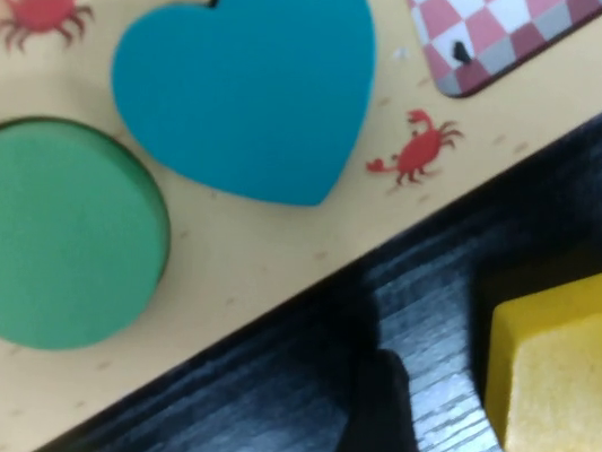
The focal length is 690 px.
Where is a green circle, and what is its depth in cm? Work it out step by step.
Pixel: (49, 248)
Edges: (55, 119), (55, 348)
Size in pixels = 348 - 119 = 229 px
Physical size ≈ 3.4 cm
Depth = focal length × physical size / size in pixels = 690 × 3.4 / 229 = 10.2 cm
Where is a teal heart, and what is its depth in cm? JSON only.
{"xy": [249, 70], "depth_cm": 9.2}
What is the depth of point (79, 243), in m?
0.098
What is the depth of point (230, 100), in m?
0.093
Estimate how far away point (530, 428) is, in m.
0.114
